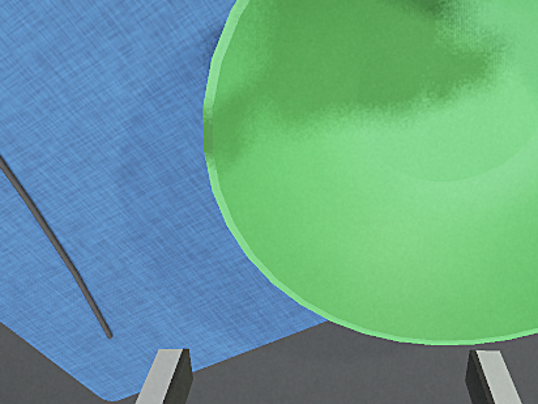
Prompt: Say whether the arm needs to shift left or right to align with the bowl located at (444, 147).
Response: right

Prompt: How far across, left or right, is pixel (4, 235) from the jaws? Give it in m.
Response: left: 0.167

Prompt: How distant is pixel (35, 208) from the gripper fingertips? Give it in m. Number only.
Response: 0.202

Prompt: How much reach is still needed along the approach axis to get level with the bowl? Give it in m. Number only.
Response: 0.127

Prompt: Should the gripper go up or down in the onboard camera view so it's aimed squarely at the bowl?
Response: up

Prompt: how far in front of the tool tip is pixel (4, 235), along the approach
Give it in m. Number only.
Response: 0.144

